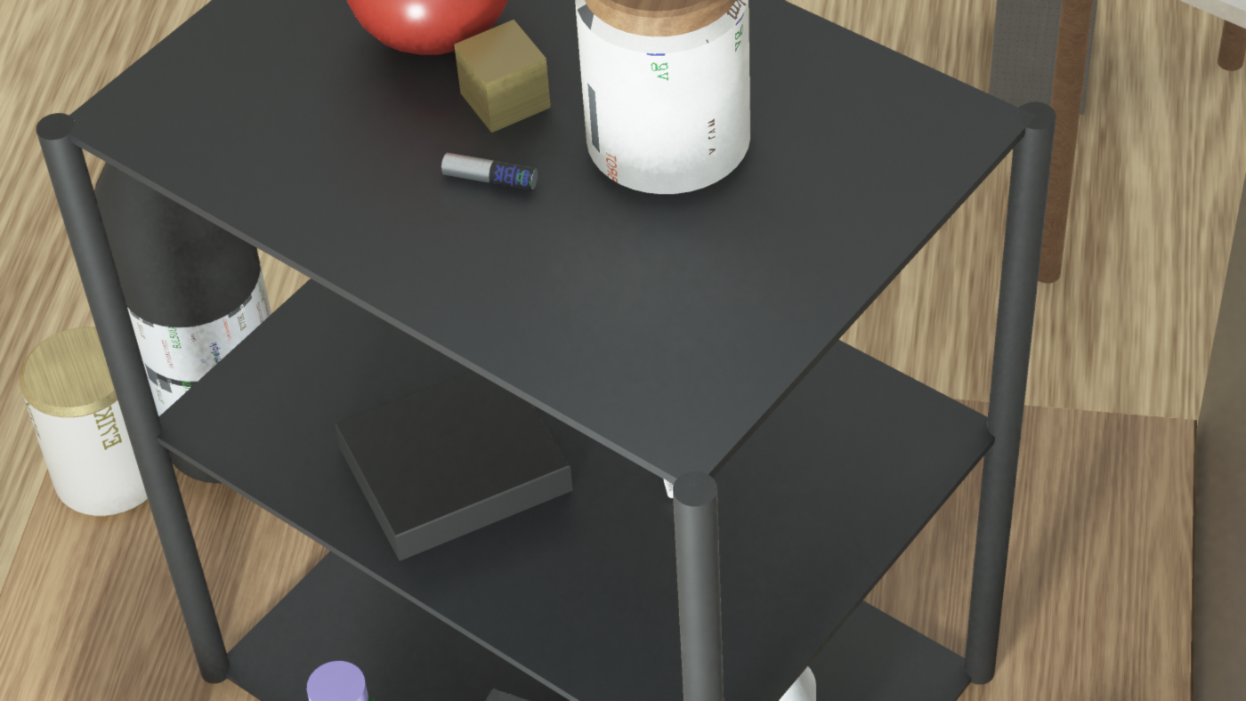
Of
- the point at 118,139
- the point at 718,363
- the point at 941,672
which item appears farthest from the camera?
the point at 941,672

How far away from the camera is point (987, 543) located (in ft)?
4.807

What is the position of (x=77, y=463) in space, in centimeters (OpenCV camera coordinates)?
(-34.4, 7.2, 164.1)

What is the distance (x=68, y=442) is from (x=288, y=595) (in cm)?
16.7

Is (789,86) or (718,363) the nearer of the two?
(718,363)

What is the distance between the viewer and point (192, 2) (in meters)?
2.971

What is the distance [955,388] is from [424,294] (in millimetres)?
1440

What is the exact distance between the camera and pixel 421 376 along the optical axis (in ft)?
4.727

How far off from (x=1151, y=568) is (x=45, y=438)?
698 millimetres

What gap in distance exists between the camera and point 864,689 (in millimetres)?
1567

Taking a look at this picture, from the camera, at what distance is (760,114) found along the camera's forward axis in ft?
4.045

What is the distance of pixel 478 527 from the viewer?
1.368 metres

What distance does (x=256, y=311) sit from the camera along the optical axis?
1.614 m

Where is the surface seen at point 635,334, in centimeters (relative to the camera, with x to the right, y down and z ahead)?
(0.5, -0.7, 114.6)

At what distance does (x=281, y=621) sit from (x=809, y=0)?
4.864 feet

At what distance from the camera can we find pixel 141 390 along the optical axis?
1.389 meters
